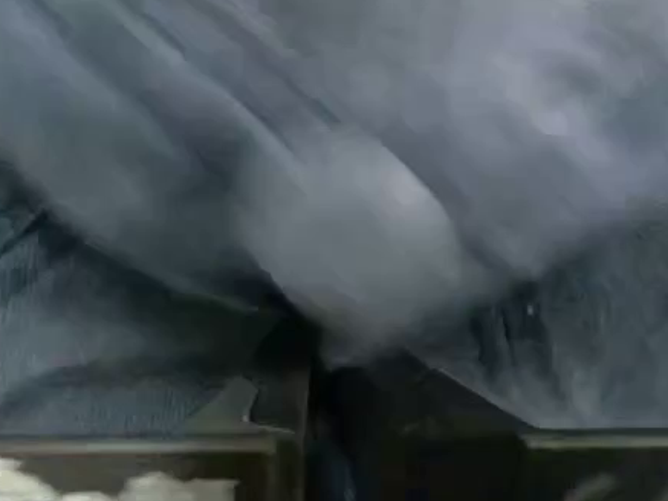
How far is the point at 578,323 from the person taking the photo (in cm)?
11.8

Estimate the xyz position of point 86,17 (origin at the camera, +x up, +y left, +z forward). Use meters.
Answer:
(0.045, 0.048, 0.091)

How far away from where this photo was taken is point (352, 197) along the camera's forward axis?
0.093 m

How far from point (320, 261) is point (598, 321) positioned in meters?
0.069

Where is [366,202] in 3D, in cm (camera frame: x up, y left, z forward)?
(0.9, -0.6, 9.3)

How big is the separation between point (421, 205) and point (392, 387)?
0.129 ft

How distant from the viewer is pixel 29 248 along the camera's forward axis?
0.365 ft

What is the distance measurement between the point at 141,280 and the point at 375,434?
2.60 inches

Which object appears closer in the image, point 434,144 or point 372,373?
point 372,373

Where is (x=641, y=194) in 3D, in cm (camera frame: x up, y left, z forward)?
(1.1, -6.2, 10.8)

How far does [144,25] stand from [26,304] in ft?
0.230

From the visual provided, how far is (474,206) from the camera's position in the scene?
0.329 ft

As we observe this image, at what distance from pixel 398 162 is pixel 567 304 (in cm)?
5.2

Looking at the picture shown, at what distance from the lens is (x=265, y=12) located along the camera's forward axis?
3.71 inches

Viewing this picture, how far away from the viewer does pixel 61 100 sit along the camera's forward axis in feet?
0.314

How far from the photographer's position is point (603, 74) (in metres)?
0.103

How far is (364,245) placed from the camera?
9.4cm

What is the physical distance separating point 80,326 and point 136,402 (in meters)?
0.023

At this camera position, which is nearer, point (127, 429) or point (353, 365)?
point (353, 365)

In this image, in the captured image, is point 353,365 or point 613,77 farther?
point 613,77

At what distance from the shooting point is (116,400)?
4.31 inches
